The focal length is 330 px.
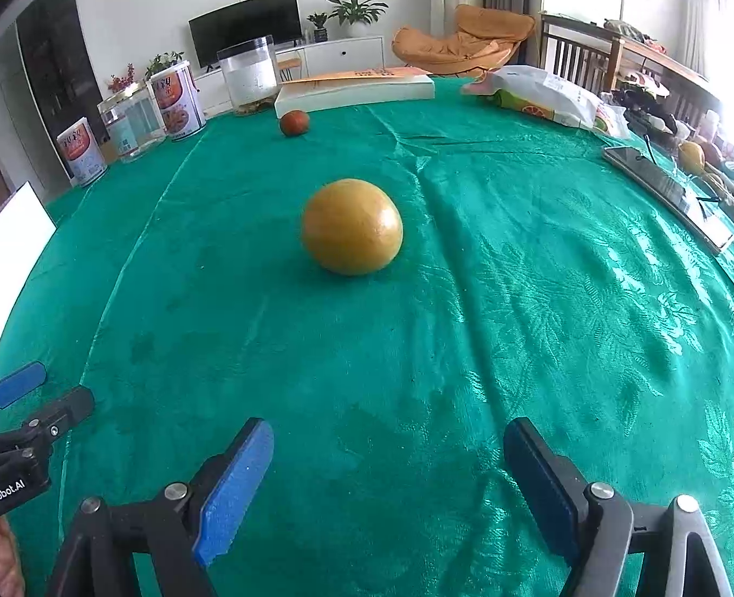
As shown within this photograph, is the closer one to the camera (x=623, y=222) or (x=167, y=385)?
(x=167, y=385)

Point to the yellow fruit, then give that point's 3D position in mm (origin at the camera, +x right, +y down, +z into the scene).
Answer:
(352, 226), at (-7, -33, 152)

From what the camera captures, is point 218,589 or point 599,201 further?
point 599,201

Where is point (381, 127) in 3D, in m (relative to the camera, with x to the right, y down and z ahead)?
(0.013, -0.176, 0.310)

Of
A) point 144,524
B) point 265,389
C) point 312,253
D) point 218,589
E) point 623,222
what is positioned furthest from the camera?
point 623,222

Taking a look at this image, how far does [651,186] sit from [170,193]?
1.543ft

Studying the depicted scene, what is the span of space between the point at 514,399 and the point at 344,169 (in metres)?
0.21

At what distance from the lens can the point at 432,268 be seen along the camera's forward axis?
0.17m

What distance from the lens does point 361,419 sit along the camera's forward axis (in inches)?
4.96

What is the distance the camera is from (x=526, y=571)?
7.7cm

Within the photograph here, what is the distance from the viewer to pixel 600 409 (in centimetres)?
11.2

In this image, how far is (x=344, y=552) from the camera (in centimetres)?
9.2

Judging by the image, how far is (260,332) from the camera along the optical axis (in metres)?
0.16

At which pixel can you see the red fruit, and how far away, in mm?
[293,123], 309 mm

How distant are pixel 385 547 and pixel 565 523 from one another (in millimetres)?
65

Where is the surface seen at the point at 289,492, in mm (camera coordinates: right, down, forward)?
(-31, 73, 109)

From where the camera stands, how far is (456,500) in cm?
10.0

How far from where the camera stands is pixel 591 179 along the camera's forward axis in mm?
229

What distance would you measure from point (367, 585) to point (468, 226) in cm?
19.2
